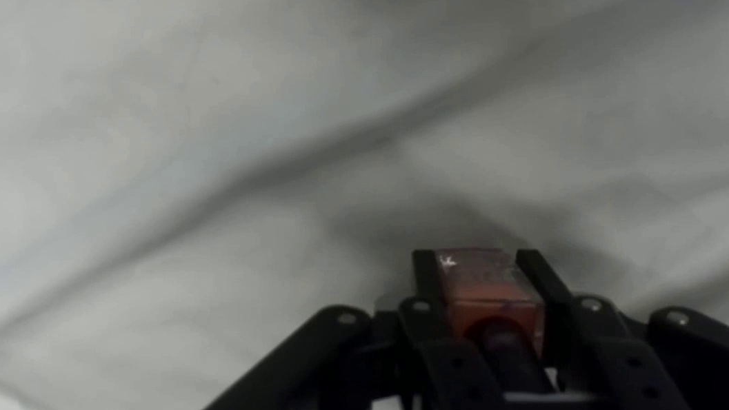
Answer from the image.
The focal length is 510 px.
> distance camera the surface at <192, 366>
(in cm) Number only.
18.8
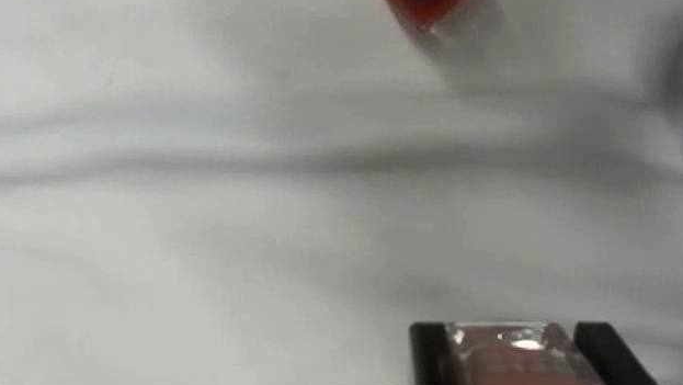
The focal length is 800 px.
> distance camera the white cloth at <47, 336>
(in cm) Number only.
31.9
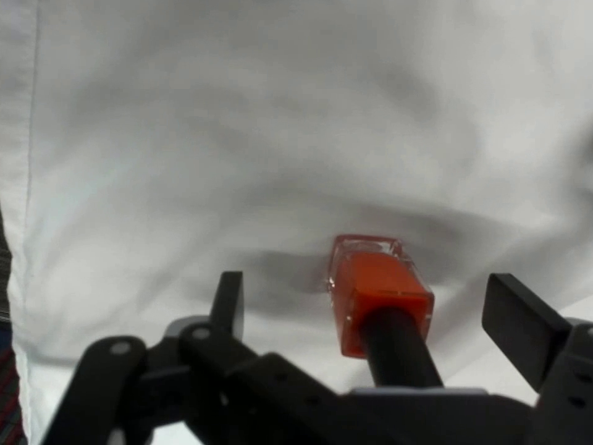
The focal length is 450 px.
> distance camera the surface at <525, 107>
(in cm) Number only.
16.1
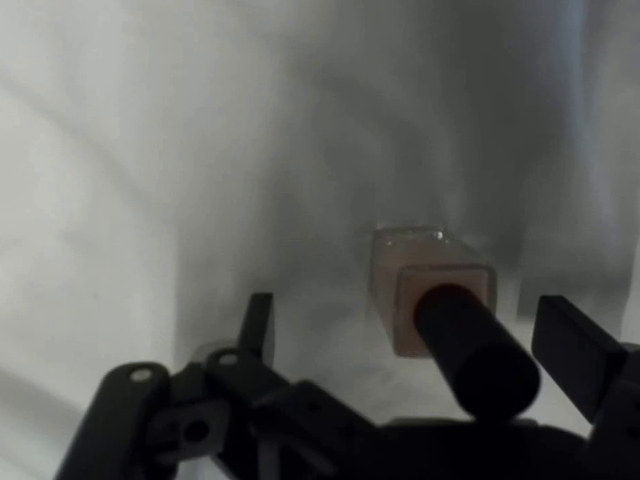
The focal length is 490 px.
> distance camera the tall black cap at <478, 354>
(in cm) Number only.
9.4
